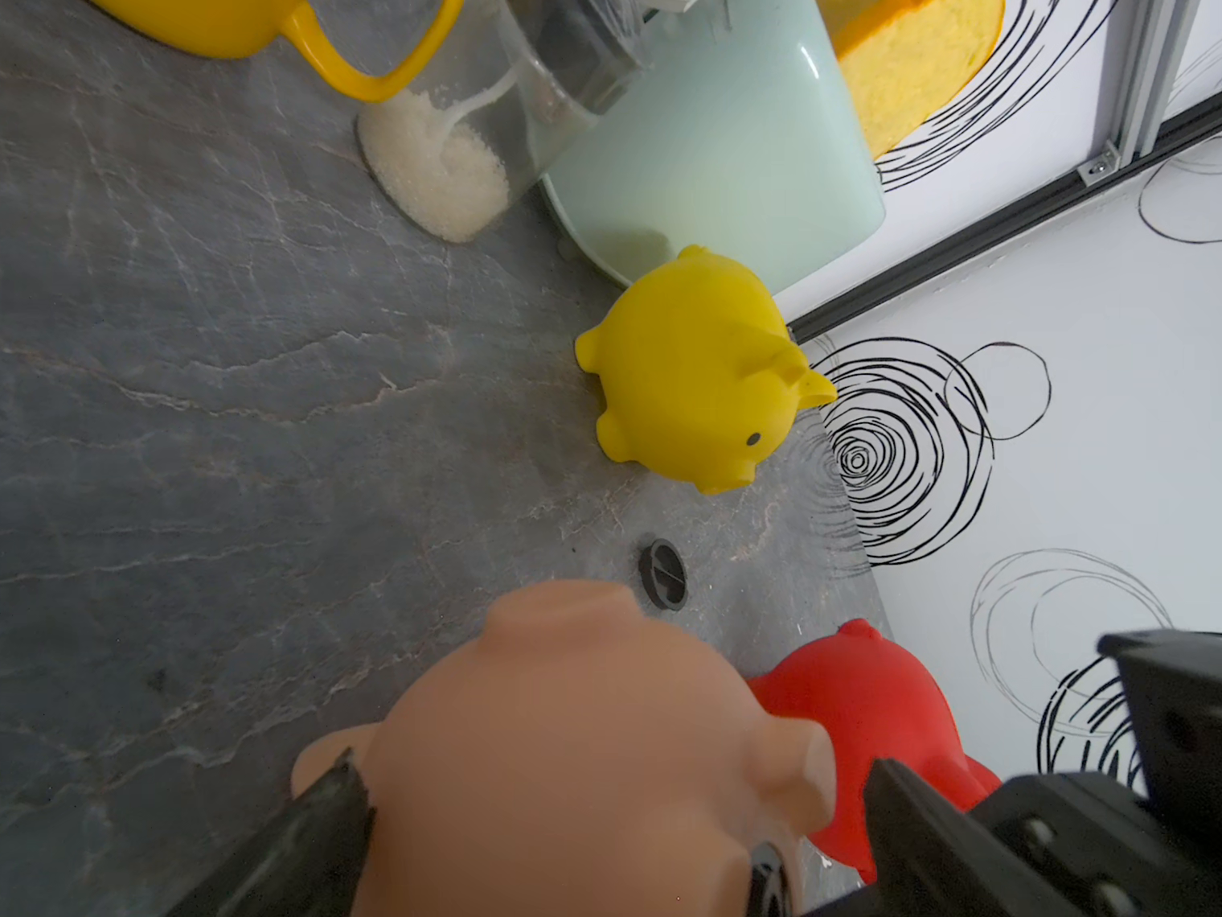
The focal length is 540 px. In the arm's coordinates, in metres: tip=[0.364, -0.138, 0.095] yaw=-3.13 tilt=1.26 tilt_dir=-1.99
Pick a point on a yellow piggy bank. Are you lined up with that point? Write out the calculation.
Yellow piggy bank: pixel (707, 374)
Spot straight below the gripper: (614, 777)
Offset right in the image ≈ 0.092 m
Offset up in the image ≈ 0.164 m
Image right, in the arm's axes = (cos(yaw), sin(yaw)) = (cos(-3.13), sin(-3.13)) = (-1.000, -0.012)
Image up, in the arm's axes = (-sin(yaw), cos(yaw)) = (0.012, -1.000)
Move = offset right × image right + offset up × image up = 0.092 × (-1.000, -0.012) + 0.164 × (0.012, -1.000) = (-0.090, -0.165) m
Target = tip + move = (0.364, -0.138) + (-0.090, -0.165) = (0.274, -0.303) m
Length of the move = √((-0.090)² + (-0.165)²) = 0.188 m
Lined up (within 0.02 m)? 0.188 ≥ 0.02, so no
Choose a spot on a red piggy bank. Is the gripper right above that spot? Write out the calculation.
Red piggy bank: pixel (851, 682)
Spot straight below the gripper: (614, 777)
Offset right in the image ≈ 0.232 m
Offset up in the image ≈ 0.060 m
Image right, in the arm's axes = (cos(yaw), sin(yaw)) = (cos(-3.13), sin(-3.13)) = (-1.000, -0.012)
Image up, in the arm's axes = (-sin(yaw), cos(yaw)) = (0.012, -1.000)
Move = offset right × image right + offset up × image up = 0.232 × (-1.000, -0.012) + 0.060 × (0.012, -1.000) = (-0.231, -0.063) m
Target = tip + move = (0.364, -0.138) + (-0.231, -0.063) = (0.133, -0.201) m
Length of the move = √((-0.231)² + (-0.063)²) = 0.239 m
Lined up (within 0.02 m)? 0.239 ≥ 0.02, so no
